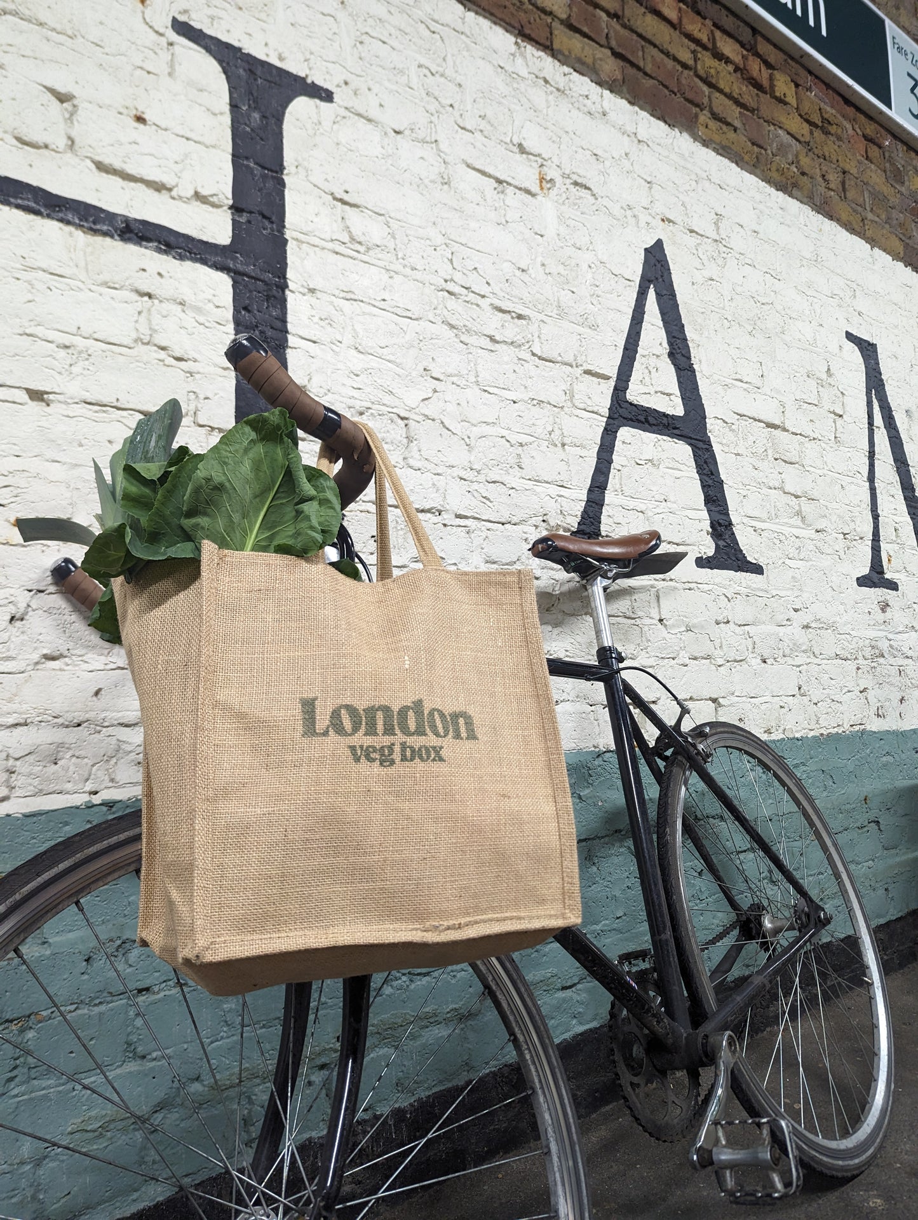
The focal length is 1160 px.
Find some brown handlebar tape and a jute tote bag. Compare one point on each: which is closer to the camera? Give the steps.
Brown handlebar tape: pixel (306, 414), depth ≈ 99.5 cm
Jute tote bag: pixel (344, 765), depth ≈ 89.3 cm
Depths: 89.3 < 99.5
Answer: jute tote bag
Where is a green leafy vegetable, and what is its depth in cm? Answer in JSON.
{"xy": [200, 503], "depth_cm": 92.3}
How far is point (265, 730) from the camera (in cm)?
88.5
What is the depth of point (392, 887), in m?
0.896
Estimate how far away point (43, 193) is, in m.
1.316
